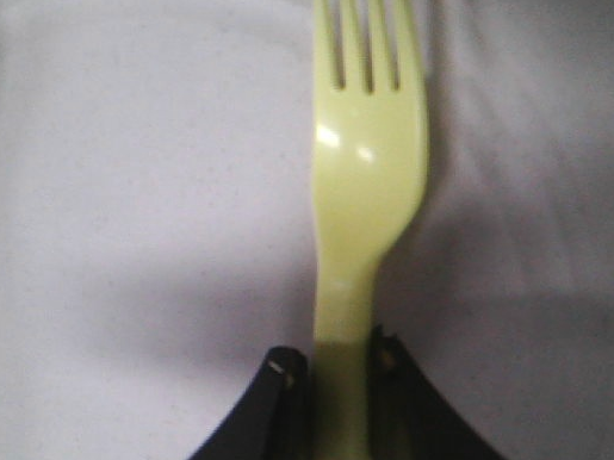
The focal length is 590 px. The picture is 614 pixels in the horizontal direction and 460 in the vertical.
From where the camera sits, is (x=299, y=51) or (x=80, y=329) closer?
(x=299, y=51)

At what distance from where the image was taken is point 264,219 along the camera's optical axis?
0.128 metres

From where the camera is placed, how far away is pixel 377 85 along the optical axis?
107mm

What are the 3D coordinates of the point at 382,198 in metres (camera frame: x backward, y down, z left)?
(-0.109, -0.006, -0.014)

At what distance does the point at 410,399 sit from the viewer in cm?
8.9

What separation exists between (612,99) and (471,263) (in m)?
0.040

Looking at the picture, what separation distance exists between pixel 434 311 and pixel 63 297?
8.5cm

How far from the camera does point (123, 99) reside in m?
0.129

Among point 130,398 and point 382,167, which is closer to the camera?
point 382,167

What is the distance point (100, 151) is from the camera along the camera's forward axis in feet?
0.432

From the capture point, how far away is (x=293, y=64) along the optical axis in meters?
0.120

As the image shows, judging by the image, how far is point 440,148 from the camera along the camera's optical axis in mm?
112

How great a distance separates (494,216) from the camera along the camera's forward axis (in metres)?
0.114

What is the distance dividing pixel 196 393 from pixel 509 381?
7.0 cm

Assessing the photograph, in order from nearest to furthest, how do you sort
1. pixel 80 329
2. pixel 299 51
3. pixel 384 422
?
pixel 384 422, pixel 299 51, pixel 80 329

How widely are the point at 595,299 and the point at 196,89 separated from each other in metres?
0.091

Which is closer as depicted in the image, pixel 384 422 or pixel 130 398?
pixel 384 422

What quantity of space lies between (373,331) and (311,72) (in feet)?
0.177

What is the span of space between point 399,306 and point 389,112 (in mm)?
41

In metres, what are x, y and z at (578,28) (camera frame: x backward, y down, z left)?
(-0.107, -0.037, -0.050)

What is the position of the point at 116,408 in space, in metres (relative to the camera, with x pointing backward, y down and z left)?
(-0.143, 0.042, 0.045)

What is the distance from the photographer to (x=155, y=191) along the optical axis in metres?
0.131

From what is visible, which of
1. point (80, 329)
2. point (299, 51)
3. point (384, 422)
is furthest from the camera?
point (80, 329)
